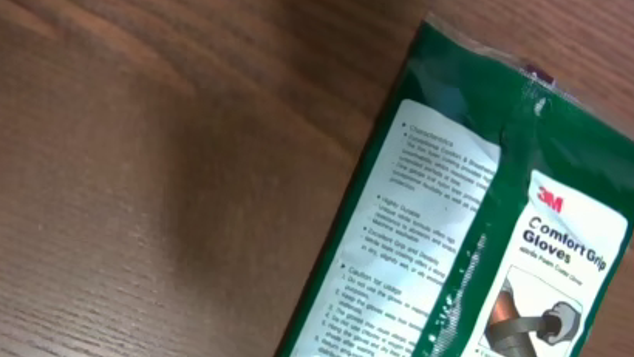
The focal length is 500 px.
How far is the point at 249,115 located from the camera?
0.728 ft

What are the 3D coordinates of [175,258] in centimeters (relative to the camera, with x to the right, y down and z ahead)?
(-6.0, 3.4, 20.6)

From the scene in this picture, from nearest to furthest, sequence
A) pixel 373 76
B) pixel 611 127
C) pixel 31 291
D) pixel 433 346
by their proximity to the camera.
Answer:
pixel 31 291 < pixel 433 346 < pixel 373 76 < pixel 611 127

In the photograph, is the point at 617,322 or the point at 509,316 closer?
the point at 509,316

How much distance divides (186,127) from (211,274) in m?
0.06

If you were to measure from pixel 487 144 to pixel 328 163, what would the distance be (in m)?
0.07

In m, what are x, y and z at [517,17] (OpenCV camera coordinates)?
(0.098, -0.079, 0.259)

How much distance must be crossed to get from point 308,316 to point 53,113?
0.14 m

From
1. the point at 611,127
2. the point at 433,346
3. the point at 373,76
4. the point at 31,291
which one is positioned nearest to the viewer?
the point at 31,291

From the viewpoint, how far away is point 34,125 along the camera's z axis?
0.657 feet

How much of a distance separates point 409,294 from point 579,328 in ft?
0.30

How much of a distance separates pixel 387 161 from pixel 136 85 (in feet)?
0.37

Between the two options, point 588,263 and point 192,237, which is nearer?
point 192,237

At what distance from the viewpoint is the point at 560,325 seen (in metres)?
0.23

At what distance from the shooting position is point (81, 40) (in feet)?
0.69

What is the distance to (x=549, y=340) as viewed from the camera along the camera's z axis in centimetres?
23.1

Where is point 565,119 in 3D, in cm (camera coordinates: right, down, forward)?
(12.1, -2.8, 25.5)

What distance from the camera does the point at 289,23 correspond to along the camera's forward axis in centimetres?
23.1

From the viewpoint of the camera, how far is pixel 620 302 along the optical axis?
0.834 feet

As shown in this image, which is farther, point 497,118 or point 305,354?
point 497,118

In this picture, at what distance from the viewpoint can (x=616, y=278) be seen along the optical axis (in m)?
0.26

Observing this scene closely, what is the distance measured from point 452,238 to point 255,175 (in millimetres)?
91

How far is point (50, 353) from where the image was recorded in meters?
0.19
